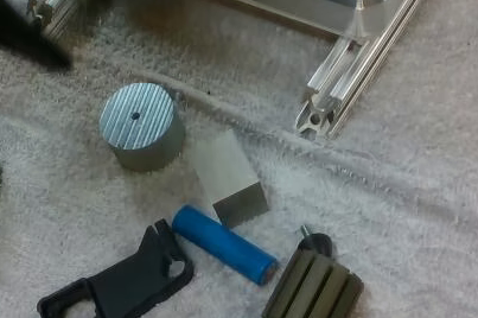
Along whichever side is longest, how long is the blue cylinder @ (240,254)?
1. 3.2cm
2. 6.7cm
2. 6.7cm

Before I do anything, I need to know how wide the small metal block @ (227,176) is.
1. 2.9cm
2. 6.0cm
1. 2.9cm

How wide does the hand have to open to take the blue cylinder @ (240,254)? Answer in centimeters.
1.7cm

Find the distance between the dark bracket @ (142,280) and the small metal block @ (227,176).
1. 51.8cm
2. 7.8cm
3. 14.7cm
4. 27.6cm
2. 7.8cm

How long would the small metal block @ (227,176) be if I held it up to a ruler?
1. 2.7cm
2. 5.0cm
2. 5.0cm

